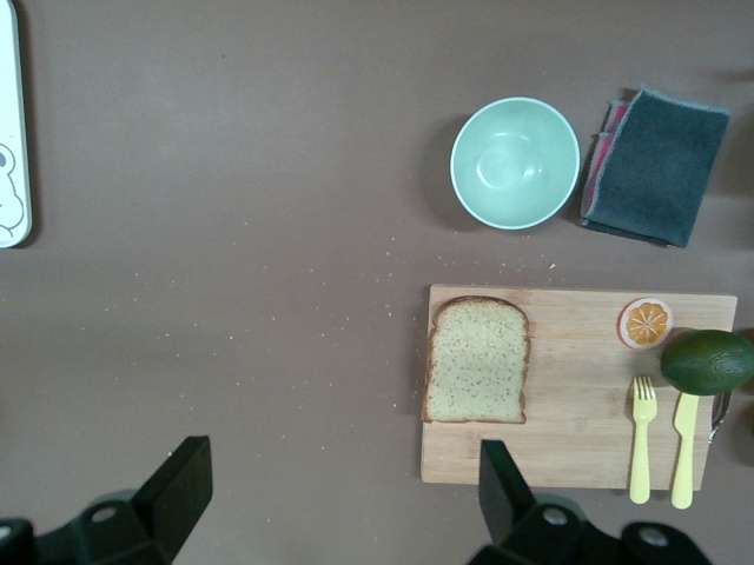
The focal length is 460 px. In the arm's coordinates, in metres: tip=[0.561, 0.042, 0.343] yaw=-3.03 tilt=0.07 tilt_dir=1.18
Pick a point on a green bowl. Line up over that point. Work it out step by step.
Green bowl: pixel (514, 158)
Going straight down, the gripper lands at: (377, 282)
Offset right in the image ≈ 0.139 m
Offset up in the image ≈ 0.130 m
Image right, in the arm's axes = (cos(yaw), sin(yaw)) = (cos(-3.03), sin(-3.03)) = (-0.994, -0.111)
Image up, in the arm's axes = (-sin(yaw), cos(yaw)) = (0.111, -0.994)
Move = offset right × image right + offset up × image up = 0.139 × (-0.994, -0.111) + 0.130 × (0.111, -0.994) = (-0.124, -0.145) m
New position = tip + move = (0.561, 0.042) + (-0.124, -0.145) = (0.437, -0.103) m
Length of the move = √((-0.124)² + (-0.145)²) = 0.191 m
Lined up already (within 0.02 m)? 0.191 ≥ 0.02, so no
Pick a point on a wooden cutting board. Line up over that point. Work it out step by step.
Wooden cutting board: pixel (574, 438)
Going straight down, the gripper lands at: (377, 282)
Offset right in the image ≈ 0.224 m
Offset up in the image ≈ -0.180 m
Image right, in the arm's axes = (cos(yaw), sin(yaw)) = (cos(-3.03), sin(-3.03)) = (-0.994, -0.111)
Image up, in the arm's axes = (-sin(yaw), cos(yaw)) = (0.111, -0.994)
Move = offset right × image right + offset up × image up = 0.224 × (-0.994, -0.111) + (-0.180) × (0.111, -0.994) = (-0.243, 0.154) m
New position = tip + move = (0.561, 0.042) + (-0.243, 0.154) = (0.318, 0.196) m
Length of the move = √((-0.243)² + 0.154²) = 0.288 m
Lined up already (within 0.02 m)? 0.288 ≥ 0.02, so no
